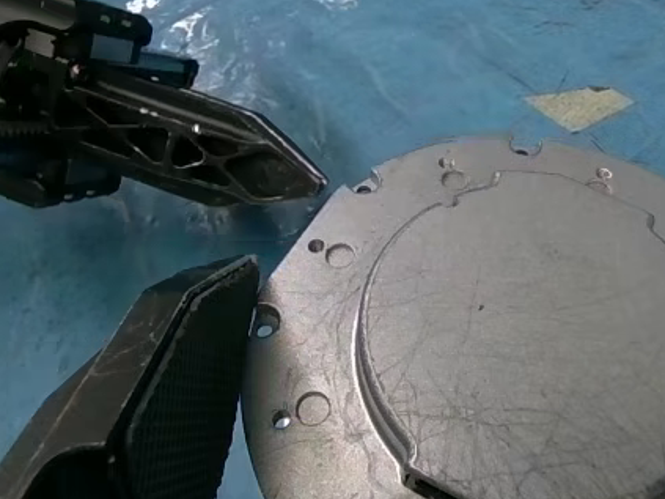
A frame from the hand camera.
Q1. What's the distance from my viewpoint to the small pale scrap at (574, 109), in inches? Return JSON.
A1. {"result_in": 8.4}

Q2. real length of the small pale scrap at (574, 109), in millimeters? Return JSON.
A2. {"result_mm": 29}

